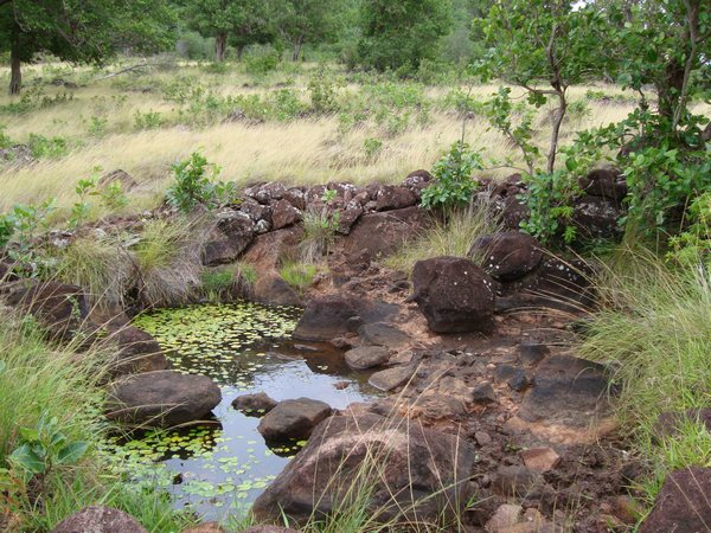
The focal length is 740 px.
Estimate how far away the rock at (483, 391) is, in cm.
531.2
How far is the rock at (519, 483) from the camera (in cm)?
415.2
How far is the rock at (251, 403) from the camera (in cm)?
535.2
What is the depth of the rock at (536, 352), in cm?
584.0
